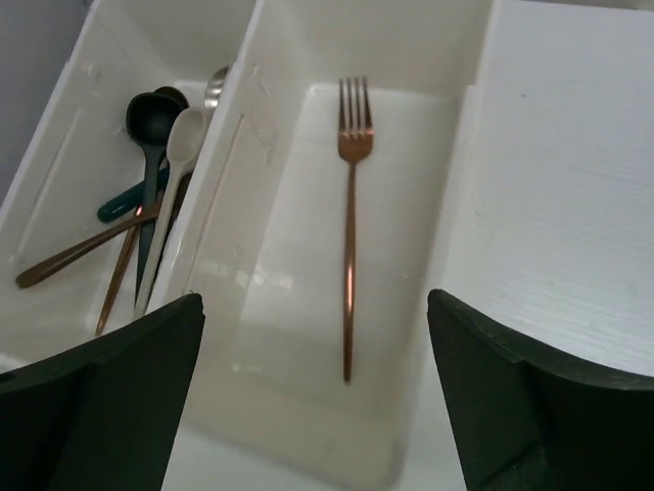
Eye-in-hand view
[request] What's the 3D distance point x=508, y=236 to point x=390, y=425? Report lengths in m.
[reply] The distance is about 0.144 metres.
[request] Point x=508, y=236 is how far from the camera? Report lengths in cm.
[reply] Estimated at 26.8 centimetres.
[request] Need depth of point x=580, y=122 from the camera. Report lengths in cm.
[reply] Its depth is about 27.5 centimetres.
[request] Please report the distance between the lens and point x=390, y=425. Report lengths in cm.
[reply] Point x=390, y=425 sits about 25.3 centimetres away.
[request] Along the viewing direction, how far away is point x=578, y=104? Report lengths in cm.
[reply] Its depth is about 27.9 centimetres.
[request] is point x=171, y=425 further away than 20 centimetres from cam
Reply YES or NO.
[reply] NO
